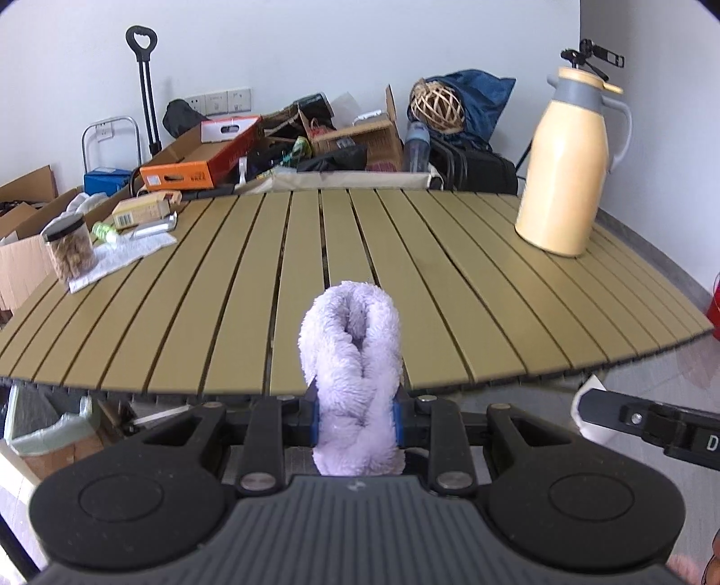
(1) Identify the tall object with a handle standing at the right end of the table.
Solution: A large jug or pitcher
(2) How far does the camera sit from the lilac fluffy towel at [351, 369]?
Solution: Roughly 12.3 cm
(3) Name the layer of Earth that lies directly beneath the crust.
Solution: The mantle
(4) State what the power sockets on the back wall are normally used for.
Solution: They are used to plug in electrical devices and supply them with power.
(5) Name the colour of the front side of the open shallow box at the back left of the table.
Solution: Orange
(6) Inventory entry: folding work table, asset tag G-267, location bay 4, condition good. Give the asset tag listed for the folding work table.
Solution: The asset tag of the folding work table is G-267.
